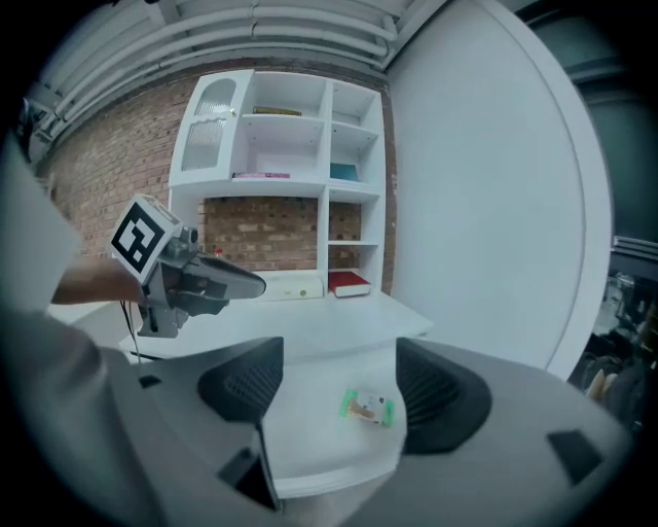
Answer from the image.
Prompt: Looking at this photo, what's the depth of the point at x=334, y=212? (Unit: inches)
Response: 38.8 inches.

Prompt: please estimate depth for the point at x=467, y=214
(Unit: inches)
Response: 22.2 inches.

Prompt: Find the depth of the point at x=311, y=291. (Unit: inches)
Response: 26.7 inches.

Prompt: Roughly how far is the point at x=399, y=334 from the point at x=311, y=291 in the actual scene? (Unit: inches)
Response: 15.8 inches.

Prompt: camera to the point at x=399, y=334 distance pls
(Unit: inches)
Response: 16.7 inches.

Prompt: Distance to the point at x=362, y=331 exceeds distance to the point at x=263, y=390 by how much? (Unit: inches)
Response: 14.8 inches.

